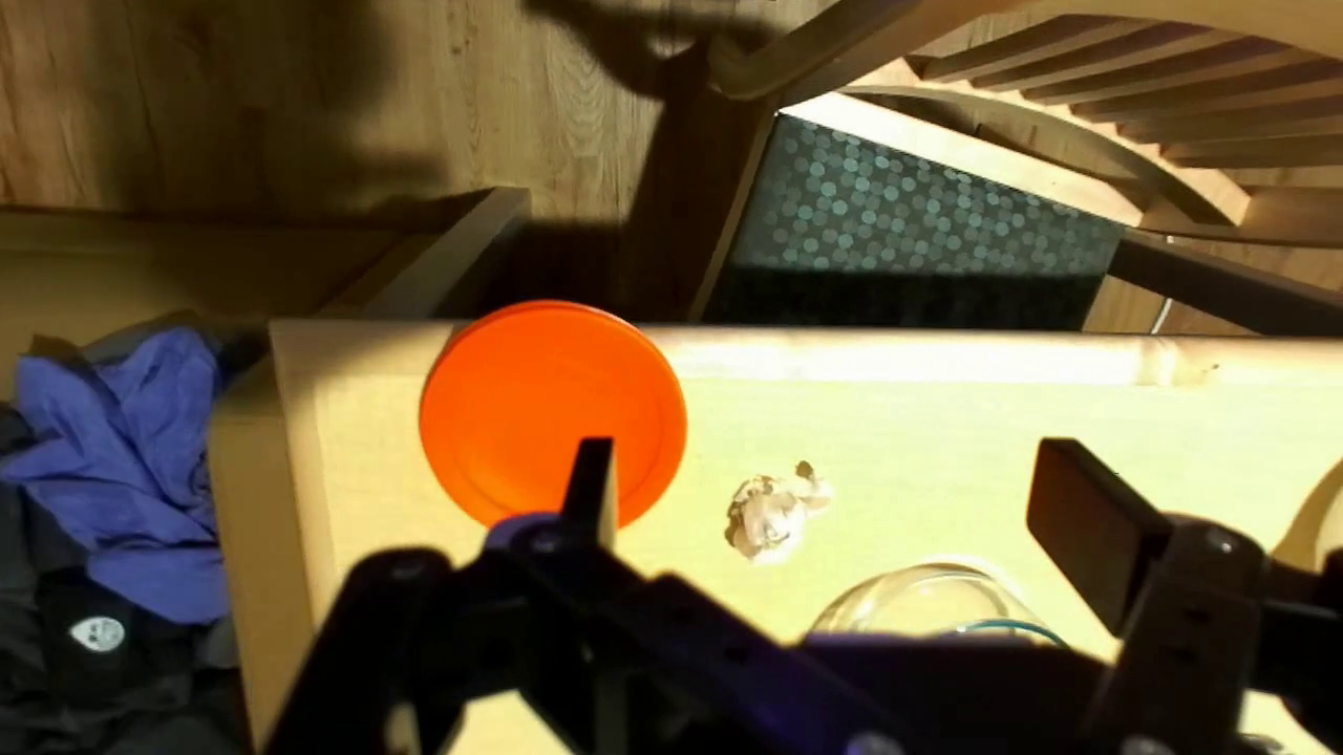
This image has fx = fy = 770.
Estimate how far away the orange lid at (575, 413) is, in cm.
43.8
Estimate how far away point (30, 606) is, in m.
0.636
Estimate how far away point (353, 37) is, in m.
1.075
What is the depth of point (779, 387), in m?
0.471
